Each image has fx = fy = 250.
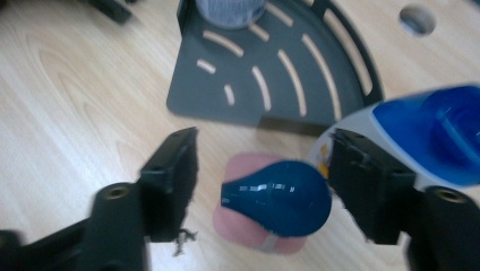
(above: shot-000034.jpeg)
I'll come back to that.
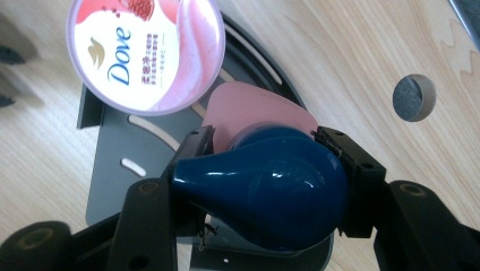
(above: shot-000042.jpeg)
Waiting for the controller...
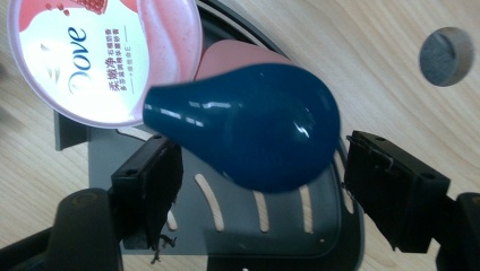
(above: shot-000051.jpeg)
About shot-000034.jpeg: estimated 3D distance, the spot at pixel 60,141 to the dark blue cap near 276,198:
244 millimeters.
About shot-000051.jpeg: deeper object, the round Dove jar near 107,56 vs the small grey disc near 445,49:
The small grey disc.
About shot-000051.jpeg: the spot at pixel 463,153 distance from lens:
226 millimeters.
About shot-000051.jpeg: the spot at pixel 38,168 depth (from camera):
203 millimeters.
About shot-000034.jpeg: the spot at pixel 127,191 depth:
68 millimeters.
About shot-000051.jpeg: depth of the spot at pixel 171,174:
88 millimeters.
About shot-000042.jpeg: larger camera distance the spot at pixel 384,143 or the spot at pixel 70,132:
The spot at pixel 384,143.
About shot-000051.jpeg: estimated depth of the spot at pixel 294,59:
203 millimeters.
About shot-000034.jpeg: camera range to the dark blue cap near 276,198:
114 millimeters.
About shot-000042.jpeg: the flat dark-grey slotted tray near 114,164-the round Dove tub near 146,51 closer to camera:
The round Dove tub.
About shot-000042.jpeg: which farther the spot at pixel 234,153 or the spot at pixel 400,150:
The spot at pixel 400,150.
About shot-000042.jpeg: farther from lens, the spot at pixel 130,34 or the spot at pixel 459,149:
The spot at pixel 459,149.
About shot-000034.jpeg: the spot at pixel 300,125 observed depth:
245 millimeters.
